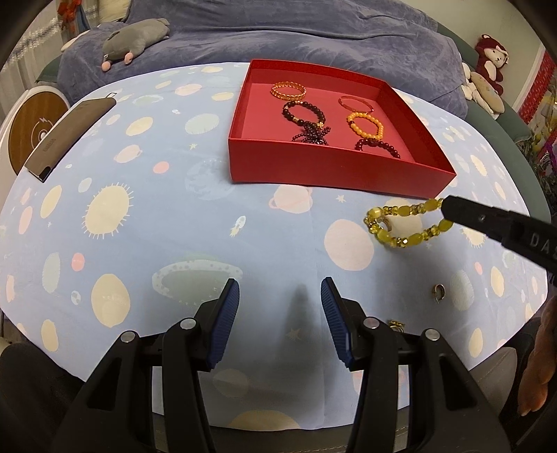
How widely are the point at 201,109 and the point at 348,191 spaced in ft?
0.750

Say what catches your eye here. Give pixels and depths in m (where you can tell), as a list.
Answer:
- small ring (439, 292)
- red box (334, 167): 0.178 m
- round wooden disc (33, 132)
- yellow bead bracelet (406, 223)
- grey flat case (71, 134)

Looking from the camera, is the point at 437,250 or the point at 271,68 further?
the point at 271,68

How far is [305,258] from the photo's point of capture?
0.548ft

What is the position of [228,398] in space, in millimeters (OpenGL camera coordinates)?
(-35, -119, -110)

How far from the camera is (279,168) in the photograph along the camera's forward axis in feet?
0.587

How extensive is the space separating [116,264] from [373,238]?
23.2 cm

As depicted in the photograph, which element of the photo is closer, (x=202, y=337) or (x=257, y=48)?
(x=202, y=337)

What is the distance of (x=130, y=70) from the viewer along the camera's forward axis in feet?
1.896

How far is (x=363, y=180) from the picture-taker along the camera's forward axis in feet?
0.629

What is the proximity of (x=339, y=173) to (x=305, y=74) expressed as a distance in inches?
9.27

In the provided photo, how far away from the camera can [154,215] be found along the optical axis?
0.173 m

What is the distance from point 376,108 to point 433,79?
3.180 ft

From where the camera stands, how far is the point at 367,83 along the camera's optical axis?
0.977ft

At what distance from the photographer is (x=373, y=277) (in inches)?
6.44

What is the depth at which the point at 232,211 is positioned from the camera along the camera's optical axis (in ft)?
0.598

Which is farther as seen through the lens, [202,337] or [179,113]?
[179,113]

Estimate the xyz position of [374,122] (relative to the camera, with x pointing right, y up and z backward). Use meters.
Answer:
(0.147, 0.160, -0.278)
